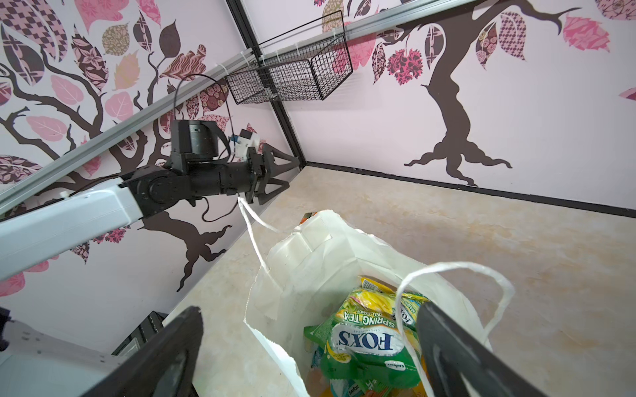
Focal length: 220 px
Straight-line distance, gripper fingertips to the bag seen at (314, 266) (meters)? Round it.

0.28

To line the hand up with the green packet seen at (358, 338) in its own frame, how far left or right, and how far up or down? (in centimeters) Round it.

right by 7; down by 22

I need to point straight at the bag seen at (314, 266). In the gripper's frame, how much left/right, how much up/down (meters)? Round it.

right by 0.01; down by 0.18

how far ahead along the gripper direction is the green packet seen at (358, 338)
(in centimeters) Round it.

12

